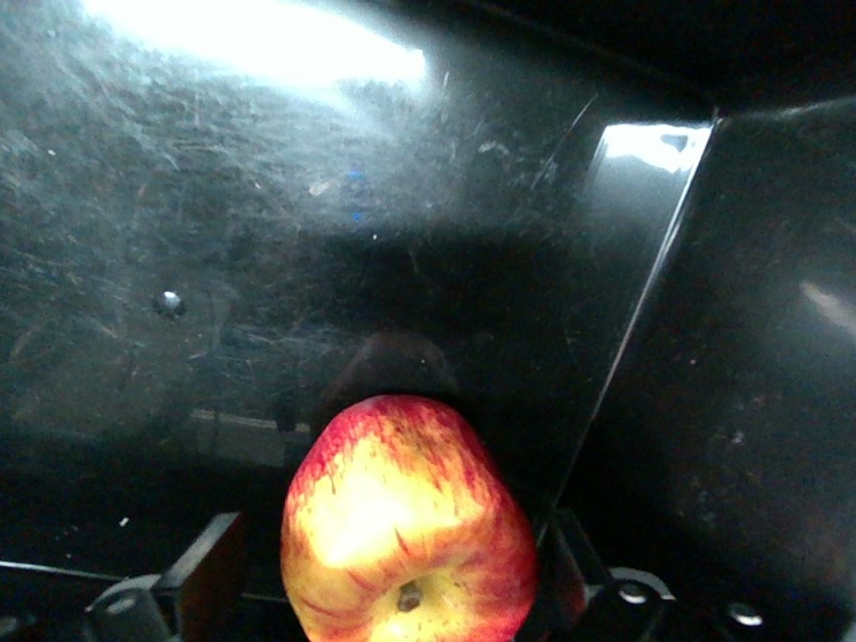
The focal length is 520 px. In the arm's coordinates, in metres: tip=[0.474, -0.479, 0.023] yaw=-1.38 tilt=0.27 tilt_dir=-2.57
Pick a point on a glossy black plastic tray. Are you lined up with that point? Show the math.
Glossy black plastic tray: pixel (202, 161)
Going straight down, the gripper lands at: (399, 522)
Error right in the picture ≈ -0.051 m
Error up in the picture ≈ 0.111 m
Picture right, in the arm's axes = (cos(yaw), sin(yaw)) = (cos(-1.38), sin(-1.38)) = (0.190, -0.982)
Picture up, in the arm's axes = (-sin(yaw), cos(yaw)) = (0.982, 0.190)
Move = error right × picture right + error up × picture up = -0.051 × (0.190, -0.982) + 0.111 × (0.982, 0.190) = (0.099, 0.071) m
New position = tip + move = (0.474, -0.479) + (0.099, 0.071) = (0.573, -0.408) m
Distance to move = √(0.099² + 0.071²) = 0.122 m
Lined up (within 0.02 m)? 0.122 ≥ 0.02, so no
